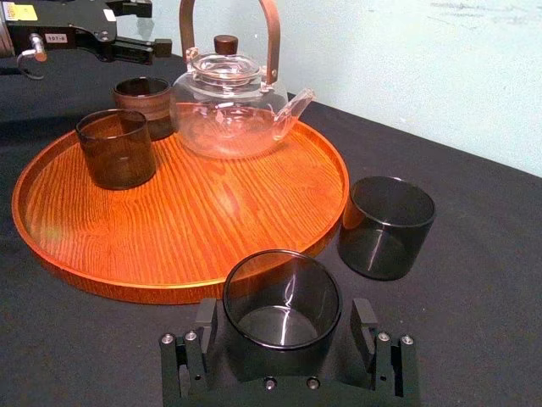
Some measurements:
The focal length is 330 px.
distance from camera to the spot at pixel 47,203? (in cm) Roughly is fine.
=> ~31 centimetres
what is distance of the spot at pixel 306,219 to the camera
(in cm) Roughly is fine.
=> ~32 centimetres
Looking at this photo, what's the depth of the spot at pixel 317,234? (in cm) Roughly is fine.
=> ~30 centimetres
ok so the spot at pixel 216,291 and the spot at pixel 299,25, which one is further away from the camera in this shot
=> the spot at pixel 299,25
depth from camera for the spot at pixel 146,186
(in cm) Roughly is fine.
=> ~35 centimetres
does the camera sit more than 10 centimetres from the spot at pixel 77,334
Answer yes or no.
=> yes
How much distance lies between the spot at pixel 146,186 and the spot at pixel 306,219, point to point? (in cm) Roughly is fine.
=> ~17 centimetres
